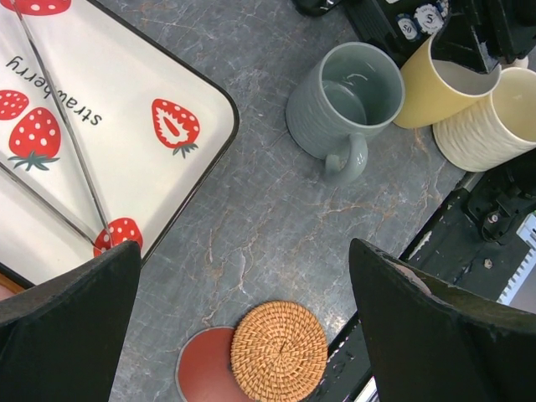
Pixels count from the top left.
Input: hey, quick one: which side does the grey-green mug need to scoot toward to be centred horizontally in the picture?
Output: left
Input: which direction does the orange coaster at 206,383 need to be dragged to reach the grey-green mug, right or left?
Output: right
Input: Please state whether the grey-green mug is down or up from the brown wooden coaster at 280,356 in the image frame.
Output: up
